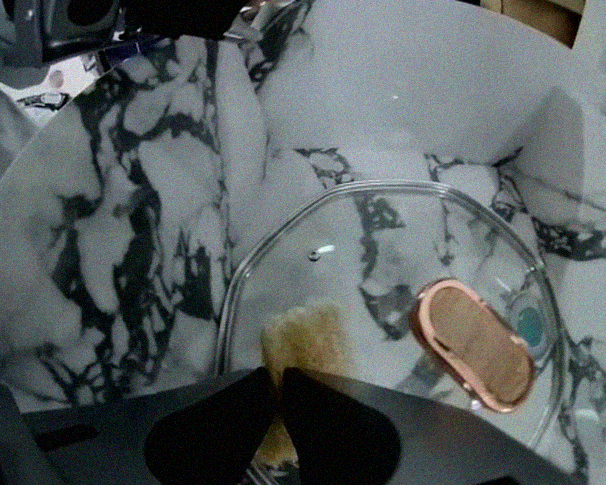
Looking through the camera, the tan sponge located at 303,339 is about 12 cm away.
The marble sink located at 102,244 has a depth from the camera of 6 cm.
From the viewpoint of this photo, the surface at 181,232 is 11 cm away.
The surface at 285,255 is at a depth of 18 cm.
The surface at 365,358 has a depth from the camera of 13 cm.
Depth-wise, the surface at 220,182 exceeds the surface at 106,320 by 9 cm.
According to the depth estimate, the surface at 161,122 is 9 cm from the camera.
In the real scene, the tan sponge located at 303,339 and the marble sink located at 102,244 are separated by 12 cm, point to point.
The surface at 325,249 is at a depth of 18 cm.
